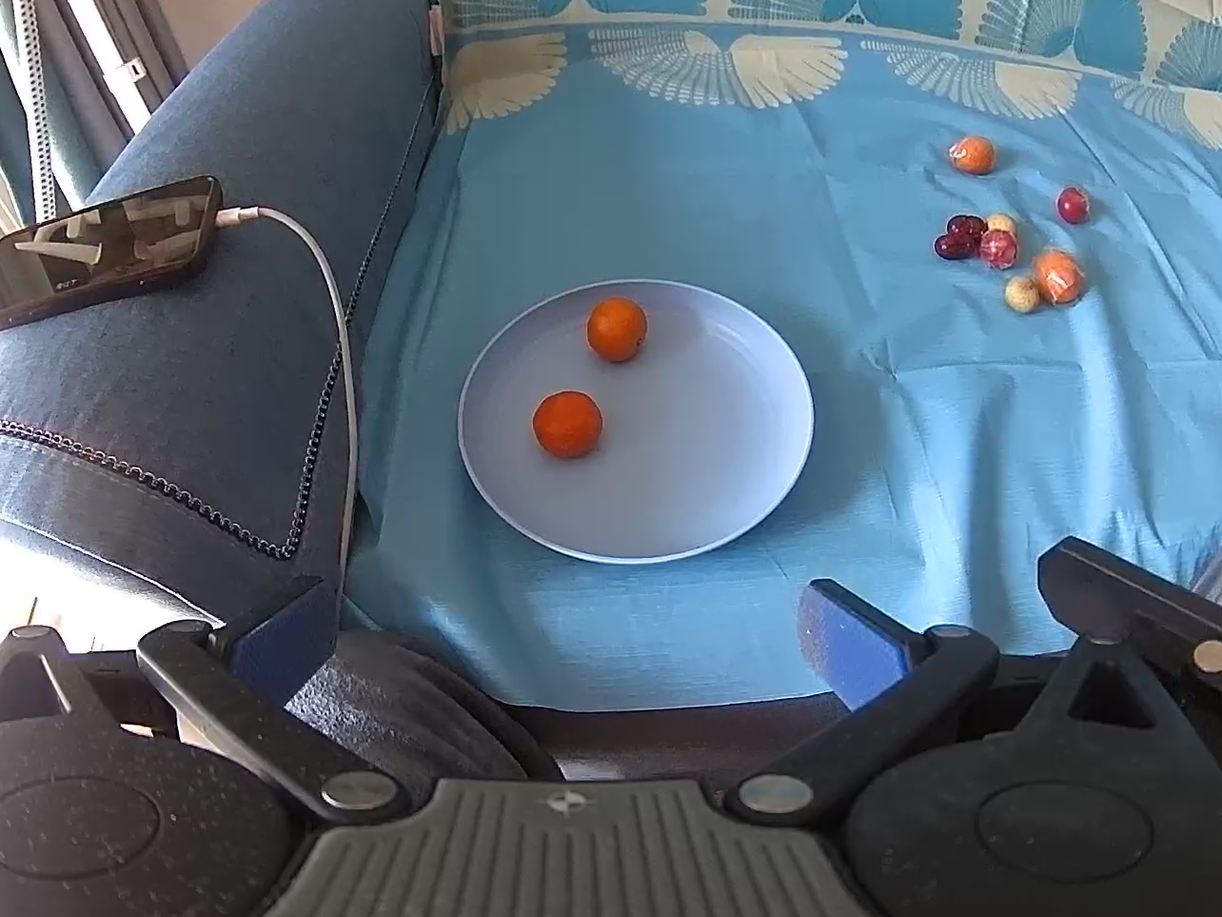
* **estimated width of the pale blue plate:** 202 millimeters
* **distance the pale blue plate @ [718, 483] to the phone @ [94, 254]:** 362 millimeters
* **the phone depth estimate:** 307 millimeters
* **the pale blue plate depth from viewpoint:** 381 millimeters
